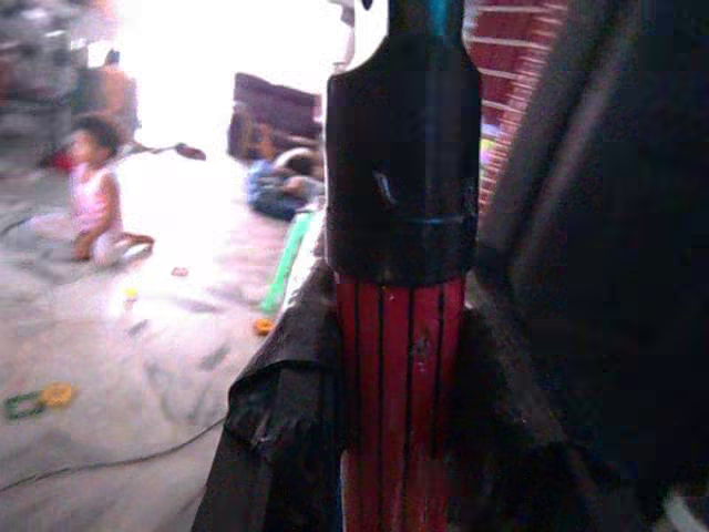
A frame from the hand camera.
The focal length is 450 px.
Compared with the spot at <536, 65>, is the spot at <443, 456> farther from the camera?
No

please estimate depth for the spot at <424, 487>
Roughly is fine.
Approx. 8 centimetres

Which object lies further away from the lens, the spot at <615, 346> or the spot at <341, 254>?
The spot at <615, 346>

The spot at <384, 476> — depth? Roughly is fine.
Approx. 8 centimetres

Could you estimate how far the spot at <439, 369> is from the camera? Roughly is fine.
Approx. 7 centimetres

